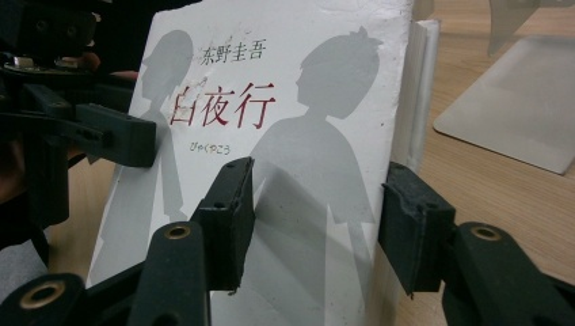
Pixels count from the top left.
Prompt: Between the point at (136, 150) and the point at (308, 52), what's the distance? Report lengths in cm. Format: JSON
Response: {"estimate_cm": 9.7}

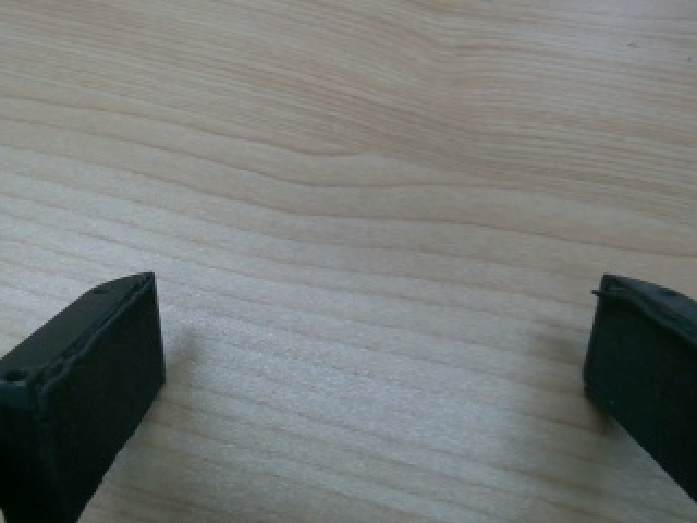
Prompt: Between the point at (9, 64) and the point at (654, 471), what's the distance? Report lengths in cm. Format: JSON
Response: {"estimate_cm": 20.0}

